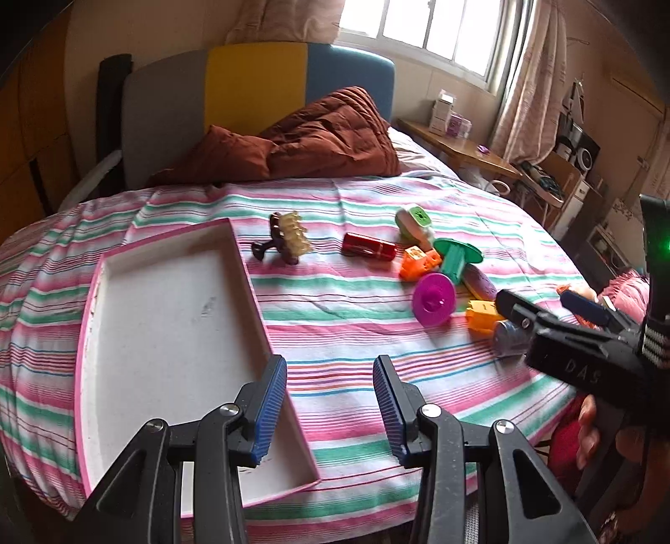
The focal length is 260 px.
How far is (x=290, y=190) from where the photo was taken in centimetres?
42.6

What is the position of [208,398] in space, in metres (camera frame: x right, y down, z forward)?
(-0.098, 0.086, 0.181)

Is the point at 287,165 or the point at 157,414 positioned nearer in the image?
the point at 157,414

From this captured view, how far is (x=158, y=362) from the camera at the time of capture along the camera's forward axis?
191mm

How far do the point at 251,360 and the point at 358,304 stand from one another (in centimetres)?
12.8

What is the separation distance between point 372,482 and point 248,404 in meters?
0.140

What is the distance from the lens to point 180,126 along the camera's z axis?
2.279 feet

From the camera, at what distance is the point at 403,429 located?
0.071m

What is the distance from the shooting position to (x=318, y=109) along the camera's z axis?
0.568m

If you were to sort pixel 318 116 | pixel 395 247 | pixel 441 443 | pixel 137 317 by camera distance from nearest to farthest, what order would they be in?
pixel 441 443 < pixel 137 317 < pixel 395 247 < pixel 318 116

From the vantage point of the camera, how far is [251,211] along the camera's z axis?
354 mm

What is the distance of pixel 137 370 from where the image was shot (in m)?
0.181

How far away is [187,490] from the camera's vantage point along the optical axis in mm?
127

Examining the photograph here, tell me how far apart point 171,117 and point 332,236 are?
88.3cm

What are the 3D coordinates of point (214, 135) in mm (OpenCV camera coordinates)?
(-198, -271, 352)

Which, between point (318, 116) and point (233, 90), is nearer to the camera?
point (318, 116)

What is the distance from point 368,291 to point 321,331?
80 mm
